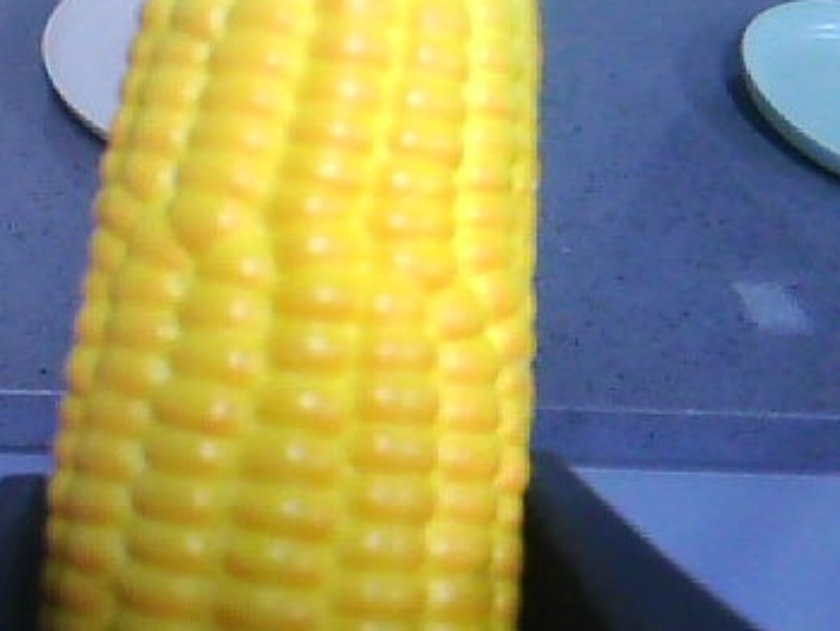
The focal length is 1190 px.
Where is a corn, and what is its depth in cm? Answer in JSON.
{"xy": [282, 564], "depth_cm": 9.0}
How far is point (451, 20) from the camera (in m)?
0.102
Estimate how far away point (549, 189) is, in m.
0.695
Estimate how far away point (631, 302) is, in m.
0.646
